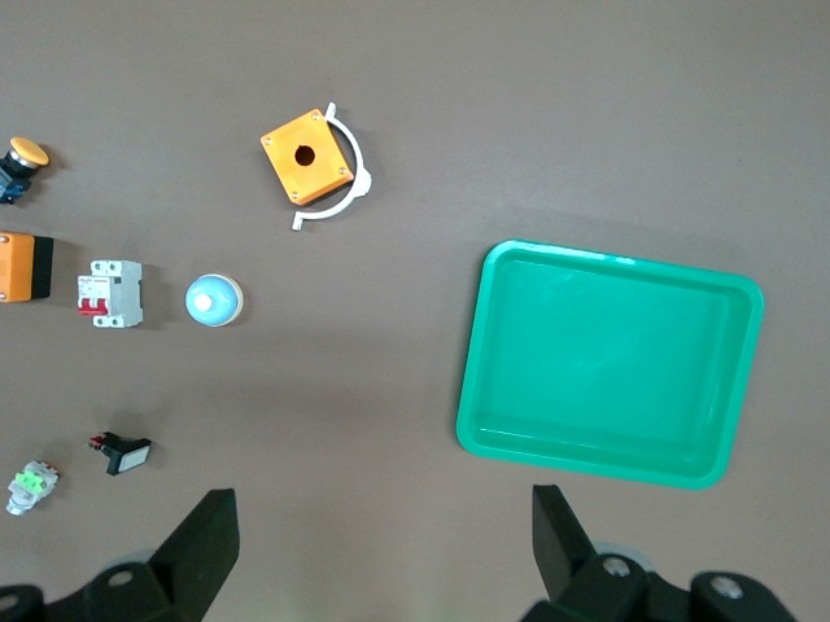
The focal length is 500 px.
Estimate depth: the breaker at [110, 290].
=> ~558 mm.
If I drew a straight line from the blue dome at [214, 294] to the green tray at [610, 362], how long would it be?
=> ~481 mm.
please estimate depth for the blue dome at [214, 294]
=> ~581 mm.
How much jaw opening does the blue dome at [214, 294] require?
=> ~63 mm.
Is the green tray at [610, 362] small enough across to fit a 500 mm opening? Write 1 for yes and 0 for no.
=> 1
